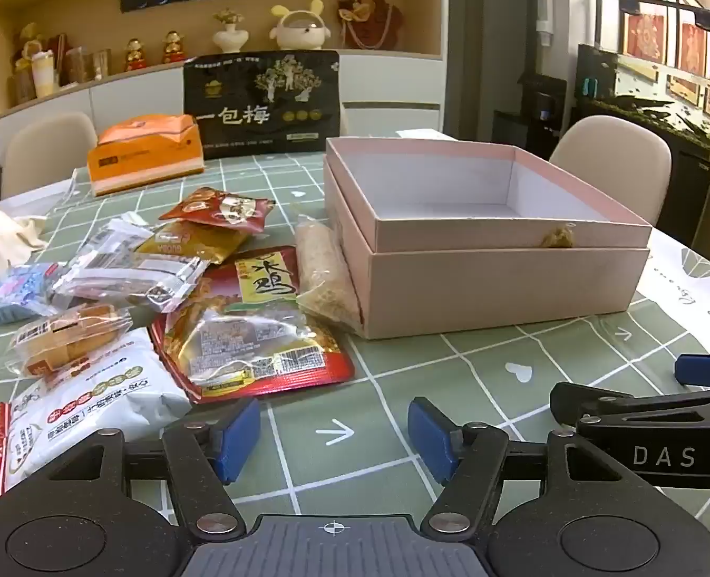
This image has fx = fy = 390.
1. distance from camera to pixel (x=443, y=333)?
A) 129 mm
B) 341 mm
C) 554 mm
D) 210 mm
D
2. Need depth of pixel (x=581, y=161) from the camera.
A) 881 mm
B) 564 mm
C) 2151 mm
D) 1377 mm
A
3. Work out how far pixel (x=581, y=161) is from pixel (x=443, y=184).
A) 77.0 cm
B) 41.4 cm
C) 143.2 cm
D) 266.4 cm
A
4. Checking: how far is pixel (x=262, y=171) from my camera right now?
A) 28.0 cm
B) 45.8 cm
B
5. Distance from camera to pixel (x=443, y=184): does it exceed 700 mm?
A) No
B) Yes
A
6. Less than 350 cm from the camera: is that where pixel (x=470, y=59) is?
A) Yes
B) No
A
